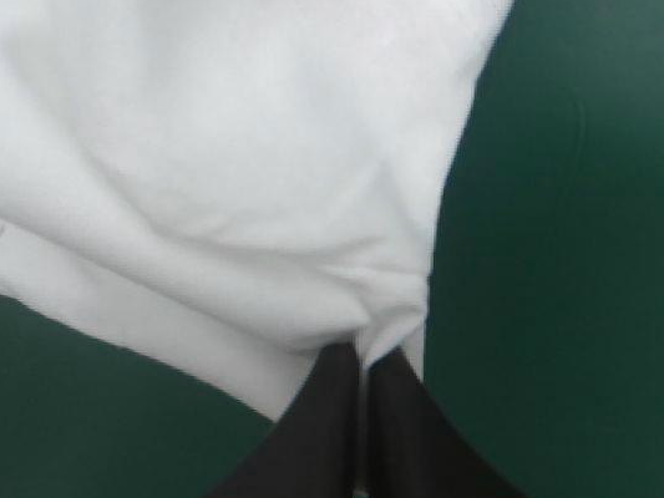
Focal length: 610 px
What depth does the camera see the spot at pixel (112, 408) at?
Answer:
19.0 centimetres
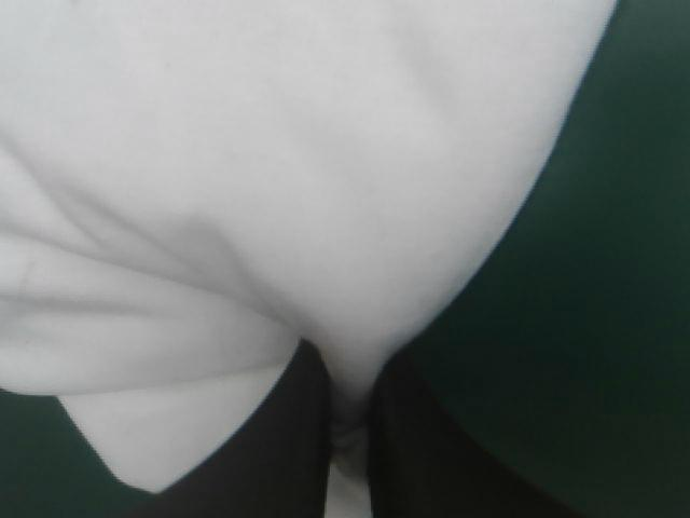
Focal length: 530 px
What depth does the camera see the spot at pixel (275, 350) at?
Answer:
12.5 centimetres
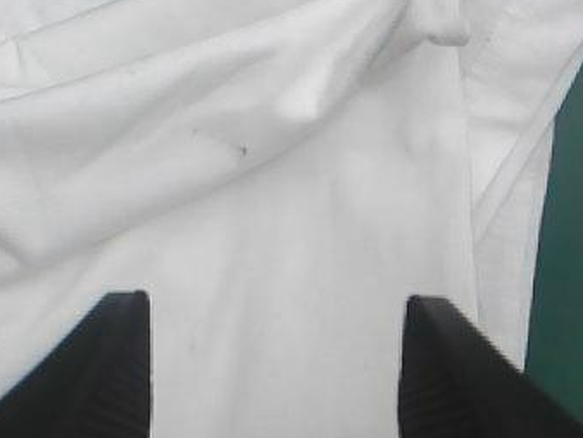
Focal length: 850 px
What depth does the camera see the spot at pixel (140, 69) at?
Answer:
26.2 centimetres
